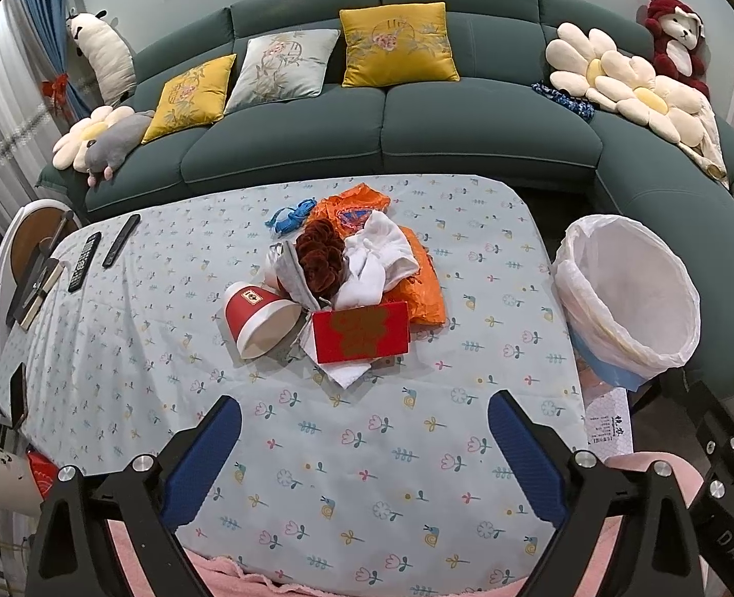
(1) How much farther away does the white bag near (627, 299) sit than the floral tablecloth near (387, 484)? In centimetres, please.
Solution: Relative to the camera, the white bag near (627, 299) is deeper than the floral tablecloth near (387, 484) by 17.8 cm.
(2) Check: the tipped red paper cup near (258, 319) nearer than 61 cm to camera?
Solution: Yes.
(3) quick q: the blue scrap near (286, 216) farther from cam than the green sofa near (387, 135)?
Solution: No.
(4) Is point (357, 418) nearer than 60 cm to the camera or not?
Solution: Yes.
(5) depth from camera for point (482, 457)
In centimetres, please.
Solution: The photo places point (482, 457) at a depth of 25.4 cm.
(6) So how far is the green sofa near (387, 135) from the tipped red paper cup near (258, 319)? In centimetres, please.
Solution: The actual distance between the green sofa near (387, 135) and the tipped red paper cup near (258, 319) is close to 70.2 cm.
